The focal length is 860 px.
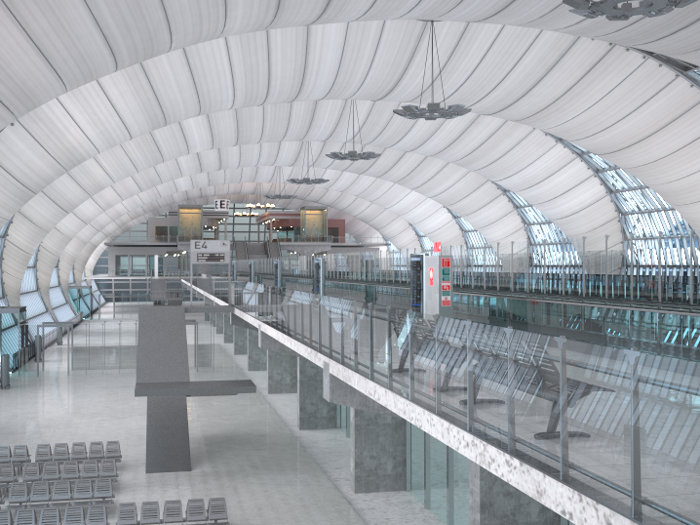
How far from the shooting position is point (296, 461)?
29036 millimetres

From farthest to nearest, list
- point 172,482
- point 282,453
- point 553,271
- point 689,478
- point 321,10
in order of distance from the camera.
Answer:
point 321,10 → point 282,453 → point 172,482 → point 553,271 → point 689,478

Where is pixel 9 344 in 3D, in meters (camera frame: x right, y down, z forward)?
(-20.16, 4.87, 50.97)

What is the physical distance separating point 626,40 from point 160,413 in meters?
25.6

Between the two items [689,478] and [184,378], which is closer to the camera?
[689,478]

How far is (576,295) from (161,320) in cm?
1706

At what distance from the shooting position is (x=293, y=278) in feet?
160

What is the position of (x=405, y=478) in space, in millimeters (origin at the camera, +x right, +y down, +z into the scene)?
(1628, 6389, 25618)

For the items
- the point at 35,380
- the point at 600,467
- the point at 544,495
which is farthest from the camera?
the point at 35,380

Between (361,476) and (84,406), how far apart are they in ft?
64.5

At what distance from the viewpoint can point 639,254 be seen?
1678 centimetres

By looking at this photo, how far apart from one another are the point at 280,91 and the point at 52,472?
29.4 metres

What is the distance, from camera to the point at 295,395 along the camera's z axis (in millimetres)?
44206

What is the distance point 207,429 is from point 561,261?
1920 centimetres

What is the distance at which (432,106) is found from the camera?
139ft

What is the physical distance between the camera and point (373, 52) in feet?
154

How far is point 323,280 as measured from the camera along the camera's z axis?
34.9 metres

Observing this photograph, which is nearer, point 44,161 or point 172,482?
point 172,482

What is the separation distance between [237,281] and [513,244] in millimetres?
12356

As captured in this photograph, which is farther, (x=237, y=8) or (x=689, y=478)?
(x=237, y=8)

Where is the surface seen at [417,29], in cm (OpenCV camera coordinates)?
(357, -1225, 4553)

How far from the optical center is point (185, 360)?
28.7 m

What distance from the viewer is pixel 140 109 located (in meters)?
46.3
